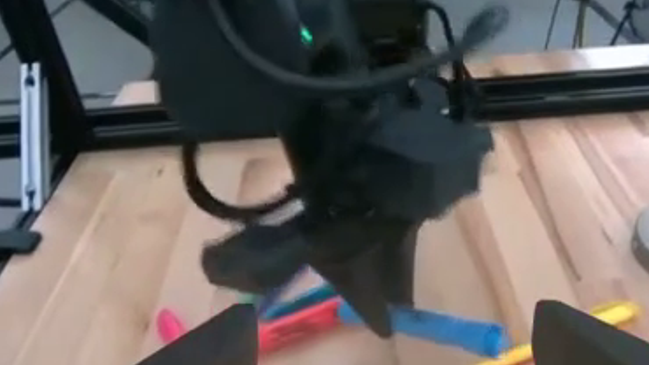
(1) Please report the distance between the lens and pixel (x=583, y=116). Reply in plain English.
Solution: The image puts pixel (x=583, y=116) at a depth of 622 millimetres.
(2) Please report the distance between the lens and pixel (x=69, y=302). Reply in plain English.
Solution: The image puts pixel (x=69, y=302) at a depth of 456 millimetres.
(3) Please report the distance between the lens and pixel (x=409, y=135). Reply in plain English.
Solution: The image puts pixel (x=409, y=135) at a depth of 261 millimetres.
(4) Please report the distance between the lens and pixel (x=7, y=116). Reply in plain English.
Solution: The image puts pixel (x=7, y=116) at a depth of 710 millimetres.
